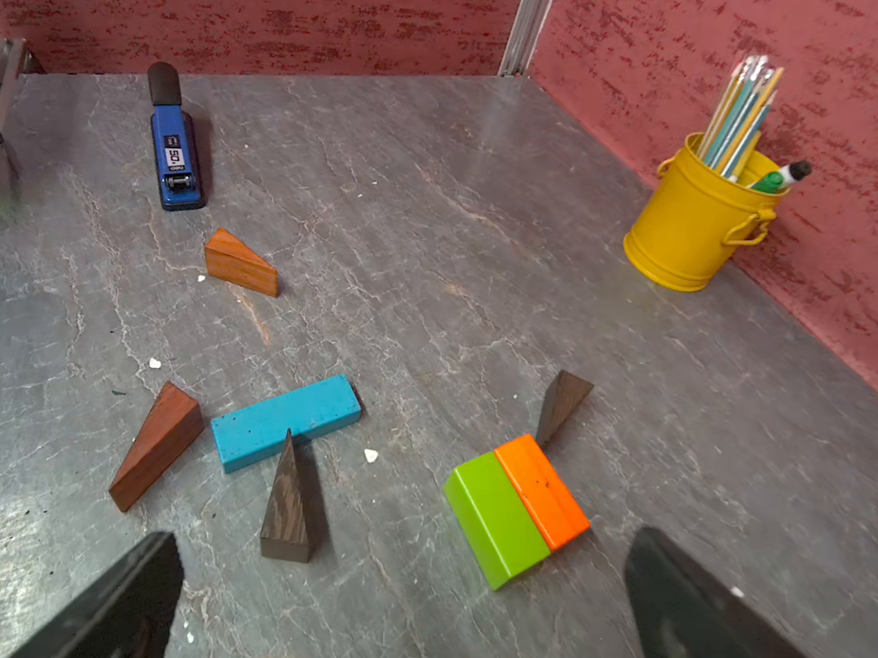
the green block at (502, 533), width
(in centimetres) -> ~3.7 cm
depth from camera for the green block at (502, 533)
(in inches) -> ~10.2 in
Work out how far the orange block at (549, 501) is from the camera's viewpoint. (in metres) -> ~0.274 m
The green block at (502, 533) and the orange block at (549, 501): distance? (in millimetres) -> ~36 mm
